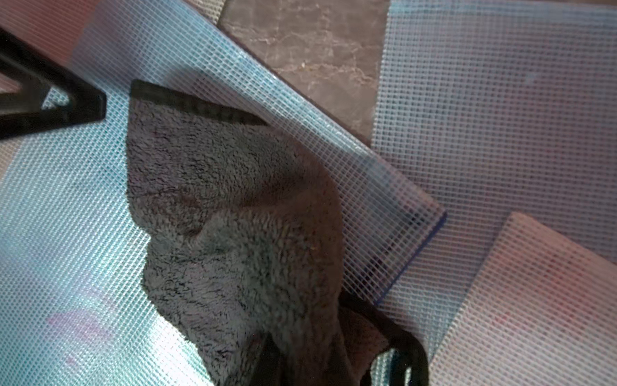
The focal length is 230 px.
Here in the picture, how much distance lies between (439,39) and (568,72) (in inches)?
2.66

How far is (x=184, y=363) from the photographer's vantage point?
0.147 metres

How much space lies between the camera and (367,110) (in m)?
0.139

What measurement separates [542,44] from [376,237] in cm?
13.1

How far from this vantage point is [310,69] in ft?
0.469

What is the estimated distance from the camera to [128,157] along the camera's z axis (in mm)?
126

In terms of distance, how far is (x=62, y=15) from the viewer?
161 millimetres

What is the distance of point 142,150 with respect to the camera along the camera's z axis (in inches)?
4.94

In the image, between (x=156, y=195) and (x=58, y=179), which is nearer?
(x=156, y=195)

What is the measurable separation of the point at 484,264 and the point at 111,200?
0.755 ft

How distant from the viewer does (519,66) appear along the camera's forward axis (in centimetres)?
13.0

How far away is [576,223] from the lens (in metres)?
0.127

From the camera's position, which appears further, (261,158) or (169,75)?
(169,75)

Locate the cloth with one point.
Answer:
(232, 224)

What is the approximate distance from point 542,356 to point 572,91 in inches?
5.19

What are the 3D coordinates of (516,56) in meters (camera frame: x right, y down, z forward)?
(0.113, -0.069, 0.131)

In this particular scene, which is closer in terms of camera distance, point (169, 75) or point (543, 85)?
point (543, 85)

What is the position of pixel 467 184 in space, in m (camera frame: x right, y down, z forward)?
(0.088, -0.004, 0.132)
